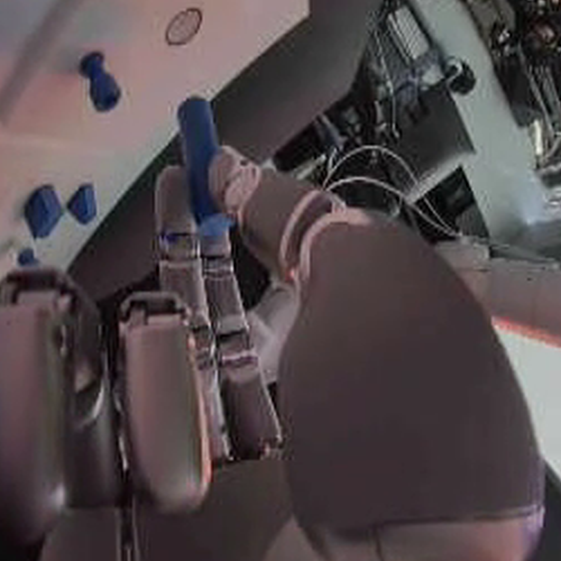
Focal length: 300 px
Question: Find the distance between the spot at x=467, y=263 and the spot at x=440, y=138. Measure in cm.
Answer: approx 120.4 cm

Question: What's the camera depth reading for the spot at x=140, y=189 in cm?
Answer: It's 28.1 cm away.

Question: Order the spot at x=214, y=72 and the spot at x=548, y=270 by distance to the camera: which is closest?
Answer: The spot at x=214, y=72 is the nearer one.

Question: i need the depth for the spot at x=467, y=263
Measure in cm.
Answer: It's roughly 42.8 cm from the lens.

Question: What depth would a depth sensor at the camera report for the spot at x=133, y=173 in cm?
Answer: Roughly 23.8 cm from the viewpoint.

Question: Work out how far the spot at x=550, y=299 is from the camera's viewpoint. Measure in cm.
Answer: It's roughly 32.2 cm from the lens.

